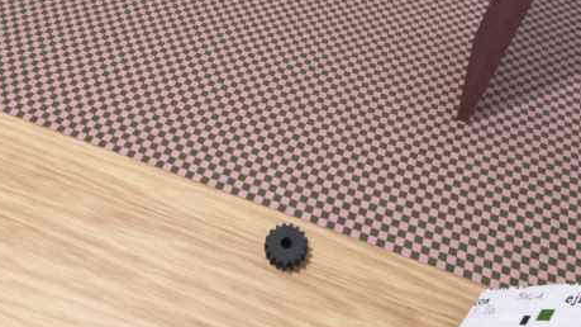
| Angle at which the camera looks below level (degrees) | 59 degrees |
